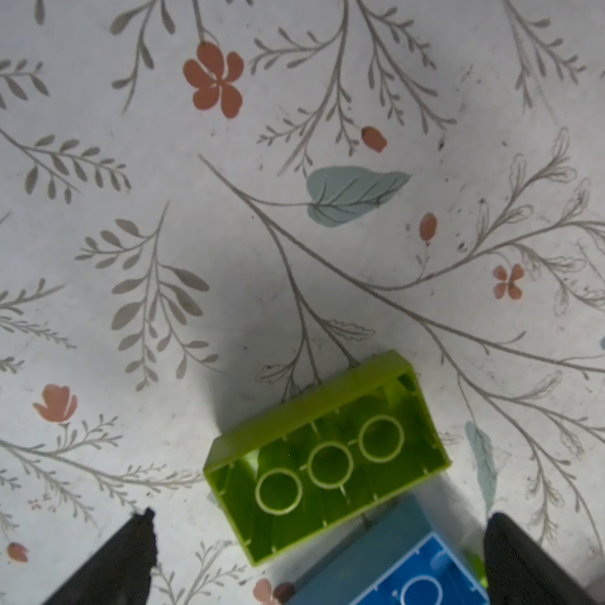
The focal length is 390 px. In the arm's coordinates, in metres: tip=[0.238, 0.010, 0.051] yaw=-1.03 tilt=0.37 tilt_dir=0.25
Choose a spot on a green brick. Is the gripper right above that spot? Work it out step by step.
Green brick: at (328, 455)
Spot straight below the gripper: (309, 491)
Offset right in the picture ≈ 0.006 m
Offset up in the picture ≈ 0.008 m
Picture right, in the arm's axes = (cos(yaw), sin(yaw)) = (cos(-1.03), sin(-1.03)) = (0.515, -0.857)
Picture up, in the arm's axes = (-sin(yaw), cos(yaw)) = (0.857, 0.515)
Move = offset right * picture right + offset up * picture up = 0.006 * (0.515, -0.857) + 0.008 * (0.857, 0.515) = (0.010, -0.001) m
Target = tip + move = (0.238, 0.010) + (0.010, -0.001) = (0.248, 0.009) m
Length of the move = sqrt(0.010^2 + (-0.001)^2) = 0.010 m
Lined up (within 0.02 m)? 0.010 < 0.02, so yes
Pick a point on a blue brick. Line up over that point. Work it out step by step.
Blue brick: at (386, 600)
Spot straight below the gripper: (309, 491)
Offset right in the picture ≈ 0.024 m
Offset up in the picture ≈ -0.036 m
Picture right, in the arm's axes = (cos(yaw), sin(yaw)) = (cos(-1.03), sin(-1.03)) = (0.515, -0.857)
Picture up, in the arm's axes = (-sin(yaw), cos(yaw)) = (0.857, 0.515)
Move = offset right * picture right + offset up * picture up = 0.024 * (0.515, -0.857) + (-0.036) * (0.857, 0.515) = (-0.018, -0.039) m
Target = tip + move = (0.238, 0.010) + (-0.018, -0.039) = (0.220, -0.029) m
Length of the move = sqrt((-0.018)^2 + (-0.039)^2) = 0.043 m
Lined up to begin with (within 0.02 m)? 0.043 >= 0.02, so no
